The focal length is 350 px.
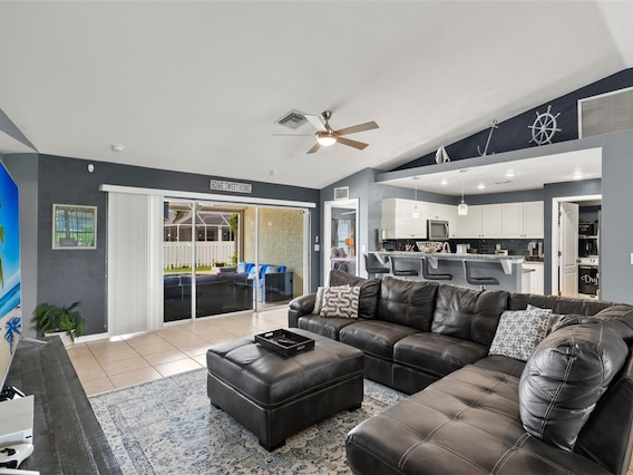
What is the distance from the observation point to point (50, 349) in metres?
2.32

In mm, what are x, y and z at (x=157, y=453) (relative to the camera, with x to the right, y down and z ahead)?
(-1034, 1405, 2301)

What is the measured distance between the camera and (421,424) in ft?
5.62

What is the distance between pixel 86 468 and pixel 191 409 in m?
1.88

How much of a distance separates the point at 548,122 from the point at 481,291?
3.37 m

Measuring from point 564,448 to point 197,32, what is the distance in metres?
3.48

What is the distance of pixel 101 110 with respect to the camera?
146 inches

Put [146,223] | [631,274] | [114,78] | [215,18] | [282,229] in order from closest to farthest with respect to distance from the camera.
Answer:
[215,18] < [114,78] < [631,274] < [146,223] < [282,229]

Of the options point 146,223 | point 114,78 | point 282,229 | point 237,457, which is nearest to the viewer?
point 237,457

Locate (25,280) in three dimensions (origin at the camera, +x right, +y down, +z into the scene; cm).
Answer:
(-360, 53, 439)

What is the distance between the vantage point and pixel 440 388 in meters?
2.12

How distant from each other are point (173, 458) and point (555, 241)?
675cm

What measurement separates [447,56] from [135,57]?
297 centimetres

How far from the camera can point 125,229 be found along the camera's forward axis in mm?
5017

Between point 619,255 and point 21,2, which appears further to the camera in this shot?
point 619,255

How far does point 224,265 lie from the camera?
6.25 m

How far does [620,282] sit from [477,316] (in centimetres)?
220

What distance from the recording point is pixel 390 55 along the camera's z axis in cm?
342

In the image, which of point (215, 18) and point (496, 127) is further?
point (496, 127)

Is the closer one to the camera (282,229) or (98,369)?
(98,369)

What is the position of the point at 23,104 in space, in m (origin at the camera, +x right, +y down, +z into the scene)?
(-2.81, -1.28, 3.42)

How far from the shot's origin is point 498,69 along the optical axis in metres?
3.99

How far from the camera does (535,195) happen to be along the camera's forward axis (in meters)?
7.28
